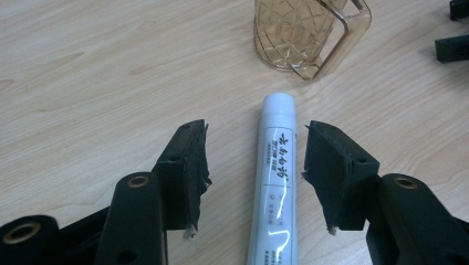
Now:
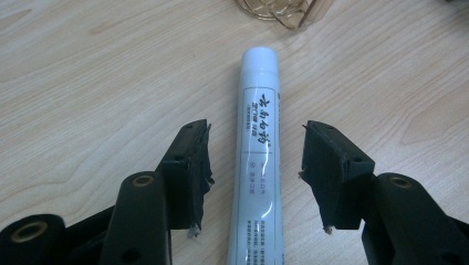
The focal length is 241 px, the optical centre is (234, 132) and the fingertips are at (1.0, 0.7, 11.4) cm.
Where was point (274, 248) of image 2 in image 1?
out of view
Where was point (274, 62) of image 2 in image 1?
[292, 106]
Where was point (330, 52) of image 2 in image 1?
[340, 100]
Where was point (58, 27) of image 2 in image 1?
[104, 67]
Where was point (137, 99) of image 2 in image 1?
[166, 132]
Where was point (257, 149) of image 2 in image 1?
[276, 182]
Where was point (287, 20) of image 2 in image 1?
[302, 72]
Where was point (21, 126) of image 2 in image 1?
[60, 149]
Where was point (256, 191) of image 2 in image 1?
[274, 222]
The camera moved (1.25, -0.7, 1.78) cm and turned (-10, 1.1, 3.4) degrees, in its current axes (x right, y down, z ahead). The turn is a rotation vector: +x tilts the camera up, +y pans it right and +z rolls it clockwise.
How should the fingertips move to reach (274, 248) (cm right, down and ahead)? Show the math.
Match in image 1: out of view, so can't triangulate
Depth by eye ≈ 14.5 cm
Right of the camera = (x - centre x) · depth / focal length = (274 - 234) · 14.5 / 241 = 2.4 cm
Down from the camera = (y - centre y) · depth / focal length = (248 - 132) · 14.5 / 241 = 7.0 cm
From the fingertips = (right, down, depth) - fingertips = (2.4, 7.0, 14.5) - (1.0, 0.7, 11.4) = (1.4, 6.3, 3.1) cm
Between the fingers? no
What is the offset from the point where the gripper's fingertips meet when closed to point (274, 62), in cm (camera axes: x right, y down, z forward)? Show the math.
Match in image 1: (292, 106)
Lens distortion: small
Corrected for the turn = (292, 106) rotated by (10, -1.1, -3.4) degrees = (286, 59)
Parallax in x = 286 - 274 = 12 px
Pixels from centre = 286 - 234 = 52 px
Depth = (focal length · move right - pixels from centre · move ahead) / parallax = (241 · 1.25 - 52 · 1.78) / 12 = (301.25 - 92.56) / 12 = 208.69 / 12 = 17.4 cm
Right of the camera = (x - centre x) · depth / focal length = (274 - 234) · 17.4 / 241 = 2.9 cm
Down from the camera = (y - centre y) · depth / focal length = (62 - 132) · 17.4 / 241 = -5.1 cm
From the fingertips = (right, down, depth) - fingertips = (2.9, -5.1, 17.4) - (1.0, 0.7, 11.4) = (1.9, -5.8, 6.0) cm
Between the fingers? no
